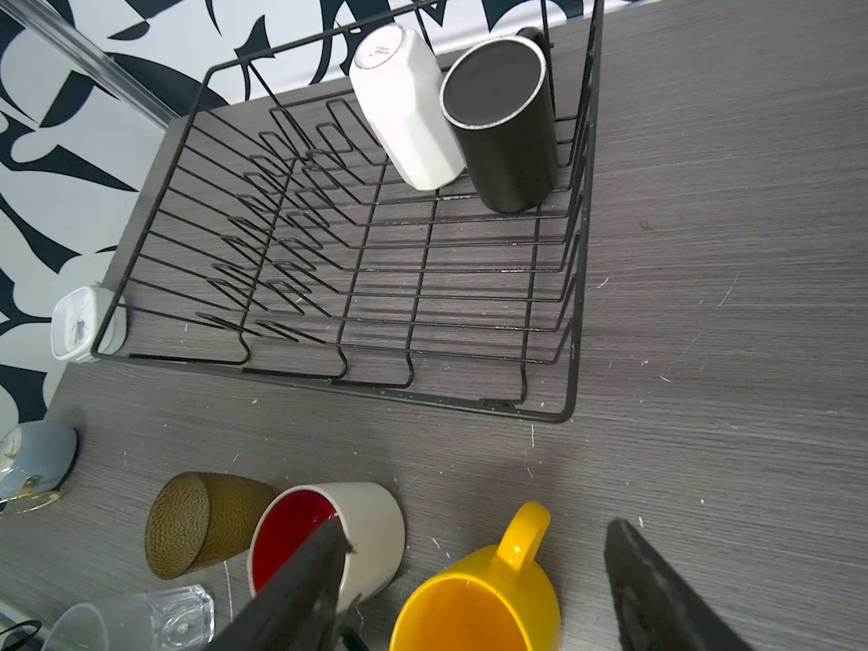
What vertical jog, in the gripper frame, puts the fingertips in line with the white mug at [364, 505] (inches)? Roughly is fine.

6 in down

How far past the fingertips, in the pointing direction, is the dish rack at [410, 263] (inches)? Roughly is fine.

roughly 13 in

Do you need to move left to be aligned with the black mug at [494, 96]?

no

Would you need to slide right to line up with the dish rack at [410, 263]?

no

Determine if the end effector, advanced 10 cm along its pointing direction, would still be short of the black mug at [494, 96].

yes

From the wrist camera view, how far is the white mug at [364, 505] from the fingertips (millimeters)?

roughly 214 mm

